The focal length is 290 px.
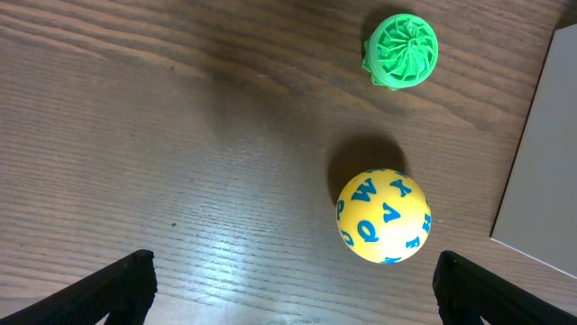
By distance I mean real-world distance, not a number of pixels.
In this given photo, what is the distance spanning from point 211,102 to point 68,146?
0.11m

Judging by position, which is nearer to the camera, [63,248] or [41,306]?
[41,306]

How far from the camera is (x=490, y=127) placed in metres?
0.25

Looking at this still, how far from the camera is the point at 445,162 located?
248 mm

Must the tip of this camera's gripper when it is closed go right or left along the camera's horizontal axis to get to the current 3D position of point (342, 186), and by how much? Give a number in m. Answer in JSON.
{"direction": "right", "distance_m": 0.043}

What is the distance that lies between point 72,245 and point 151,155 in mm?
93

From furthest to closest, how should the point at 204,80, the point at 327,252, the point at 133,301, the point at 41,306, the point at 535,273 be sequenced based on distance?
the point at 535,273, the point at 327,252, the point at 204,80, the point at 133,301, the point at 41,306

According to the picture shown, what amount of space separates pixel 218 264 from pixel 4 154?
0.578ft

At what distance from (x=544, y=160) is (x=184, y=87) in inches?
11.40

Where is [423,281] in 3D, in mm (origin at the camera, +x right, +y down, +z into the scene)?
(117, 104, 257)

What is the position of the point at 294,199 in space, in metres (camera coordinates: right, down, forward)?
(0.003, 0.030, 0.237)

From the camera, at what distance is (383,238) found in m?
0.18

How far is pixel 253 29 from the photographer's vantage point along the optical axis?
8.70 inches

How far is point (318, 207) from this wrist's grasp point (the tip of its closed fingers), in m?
0.15

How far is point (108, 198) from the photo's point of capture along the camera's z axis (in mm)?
222

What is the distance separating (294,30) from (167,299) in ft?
0.77

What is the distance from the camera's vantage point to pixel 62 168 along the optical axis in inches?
8.53

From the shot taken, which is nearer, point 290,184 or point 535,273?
point 290,184

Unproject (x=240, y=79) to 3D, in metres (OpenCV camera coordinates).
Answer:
(-0.039, -0.064, 0.224)

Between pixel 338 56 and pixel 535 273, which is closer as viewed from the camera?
pixel 338 56

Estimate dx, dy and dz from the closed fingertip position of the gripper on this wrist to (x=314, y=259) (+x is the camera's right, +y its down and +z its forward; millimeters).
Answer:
(20, 47, 149)

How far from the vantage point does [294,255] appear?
0.794 ft

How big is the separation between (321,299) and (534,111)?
0.797 ft

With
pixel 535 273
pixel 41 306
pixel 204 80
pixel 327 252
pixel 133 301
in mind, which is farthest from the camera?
pixel 535 273

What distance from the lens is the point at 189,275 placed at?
0.23 metres

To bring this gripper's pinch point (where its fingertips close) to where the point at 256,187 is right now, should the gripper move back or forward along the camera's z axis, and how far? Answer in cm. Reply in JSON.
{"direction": "forward", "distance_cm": 13.8}

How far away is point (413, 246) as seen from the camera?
0.19m
